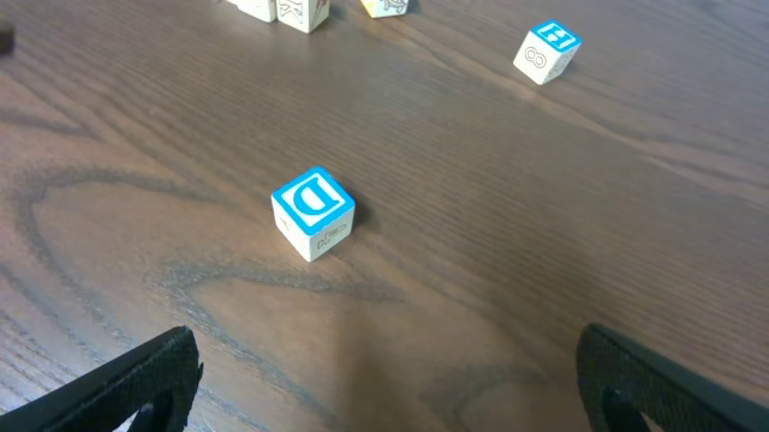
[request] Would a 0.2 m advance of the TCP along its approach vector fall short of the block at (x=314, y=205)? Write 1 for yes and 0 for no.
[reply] 0
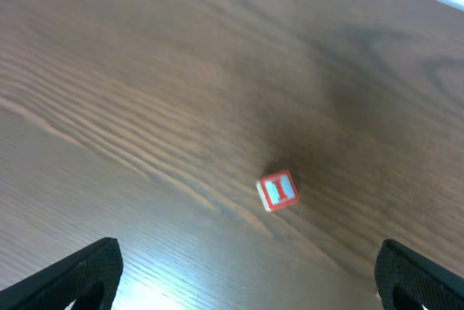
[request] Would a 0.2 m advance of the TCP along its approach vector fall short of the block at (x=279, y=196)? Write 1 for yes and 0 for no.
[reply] 0
